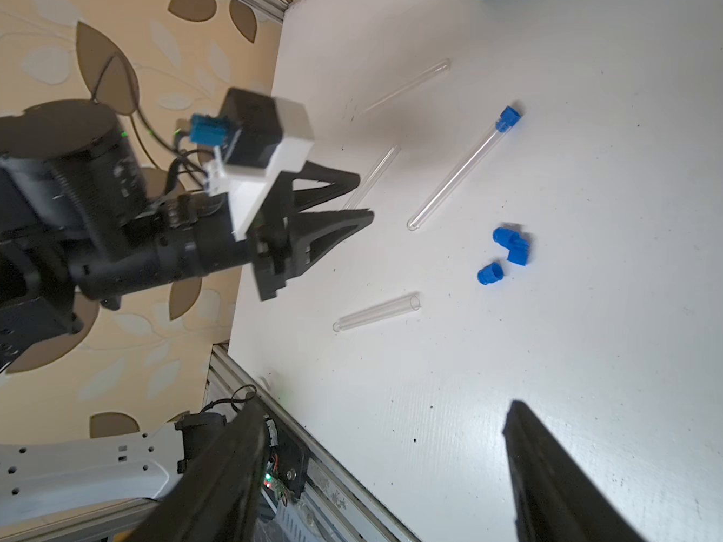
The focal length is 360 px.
Q1. Is it false that the blue stopper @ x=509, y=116 sits right of the photo's centre?
A1. no

Q2. Reading the photo right to left like a line of Arabic text, do you come to the blue stopper before or after the photo's centre?
A2. before

Q3. Suppose the bare tube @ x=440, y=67 was the goal and the gripper had been traveling to the left as the camera sees it. Has it overshot or stopped short?
A3. overshot

